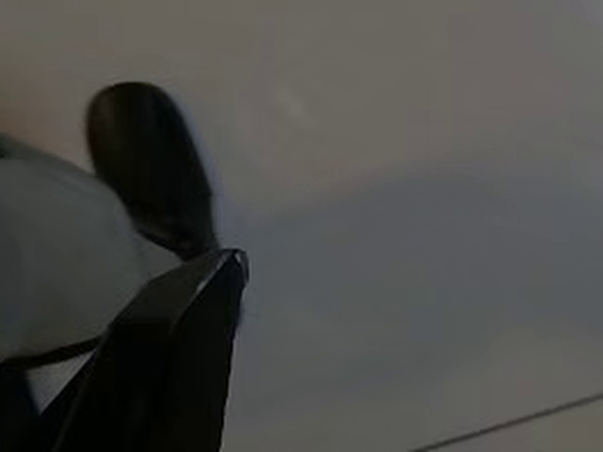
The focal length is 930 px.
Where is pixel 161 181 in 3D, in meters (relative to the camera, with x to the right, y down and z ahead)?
(-0.093, -0.032, 0.639)

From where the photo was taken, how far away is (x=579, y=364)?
26.21 inches

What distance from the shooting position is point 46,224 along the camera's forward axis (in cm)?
33.9

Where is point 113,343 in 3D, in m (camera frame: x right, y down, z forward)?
(-0.017, 0.010, 0.089)

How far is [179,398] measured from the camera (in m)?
0.088

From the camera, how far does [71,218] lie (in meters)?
0.362

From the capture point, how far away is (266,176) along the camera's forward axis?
2.186 feet

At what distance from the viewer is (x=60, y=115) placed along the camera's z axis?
2.211 feet

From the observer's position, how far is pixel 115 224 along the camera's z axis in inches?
17.67

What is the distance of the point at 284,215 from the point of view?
670mm

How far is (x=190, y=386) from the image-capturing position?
0.301 ft
